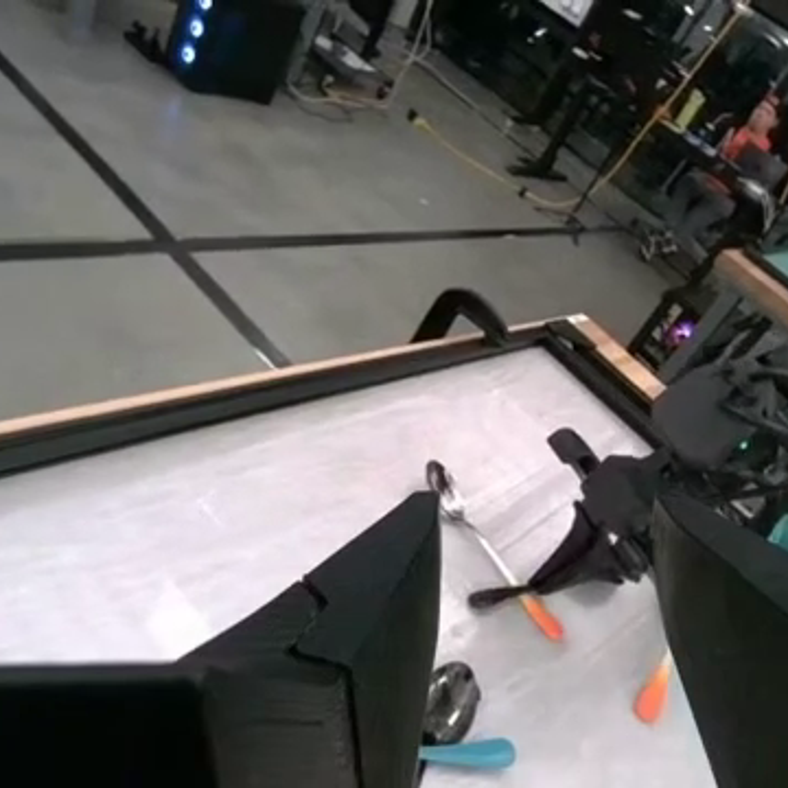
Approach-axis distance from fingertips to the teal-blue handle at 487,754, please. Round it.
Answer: Roughly 0.23 meters
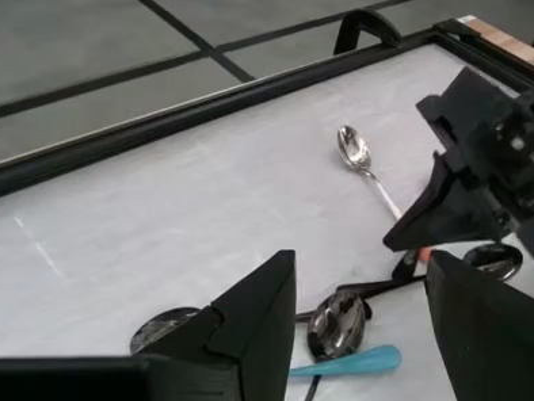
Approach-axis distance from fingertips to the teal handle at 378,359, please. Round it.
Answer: Roughly 0.15 meters
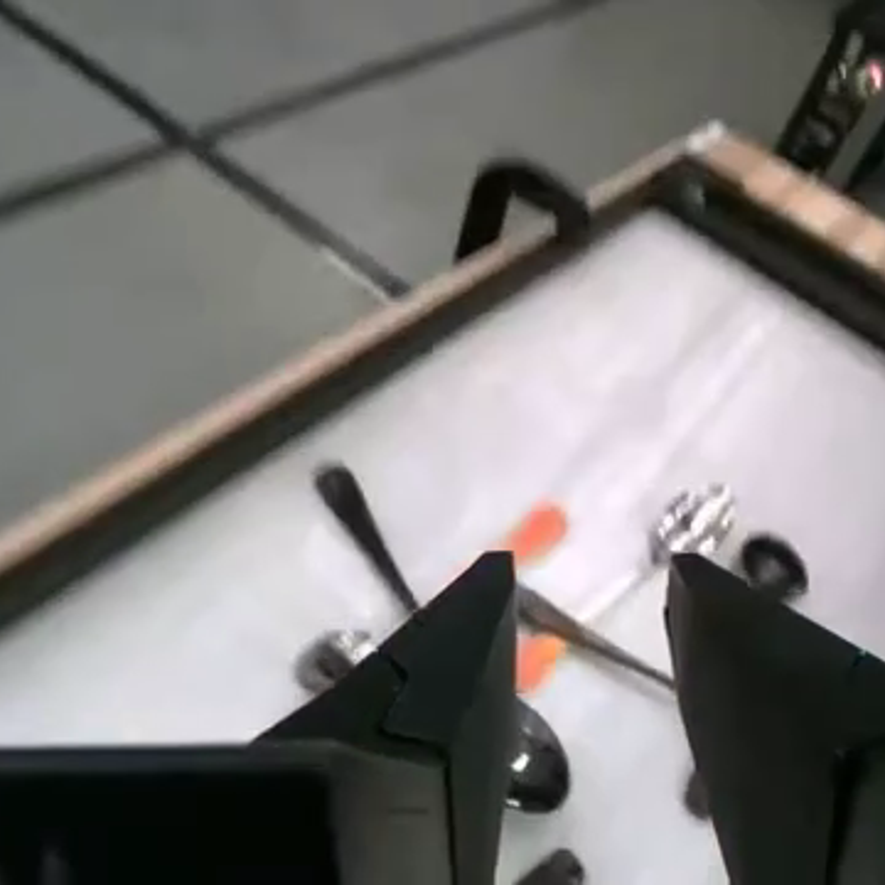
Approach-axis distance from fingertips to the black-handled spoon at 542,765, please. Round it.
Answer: Roughly 0.17 meters
